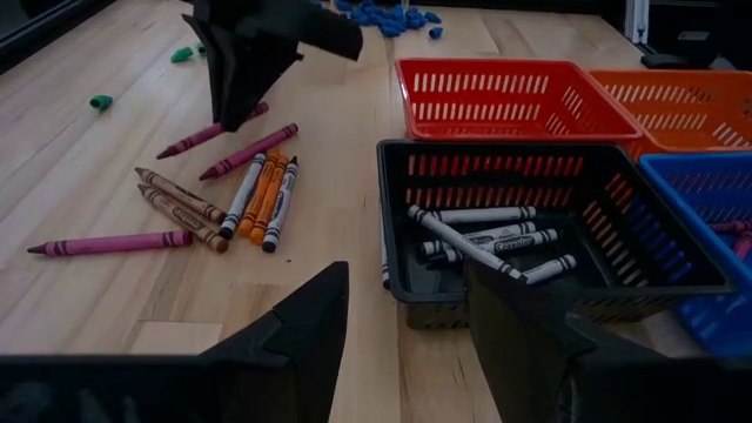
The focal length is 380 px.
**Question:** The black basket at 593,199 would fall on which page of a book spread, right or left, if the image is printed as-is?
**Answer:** right

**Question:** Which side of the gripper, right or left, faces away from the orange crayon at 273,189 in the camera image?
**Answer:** right

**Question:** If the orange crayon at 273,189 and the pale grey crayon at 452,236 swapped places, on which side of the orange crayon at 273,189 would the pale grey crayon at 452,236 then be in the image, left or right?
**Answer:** left

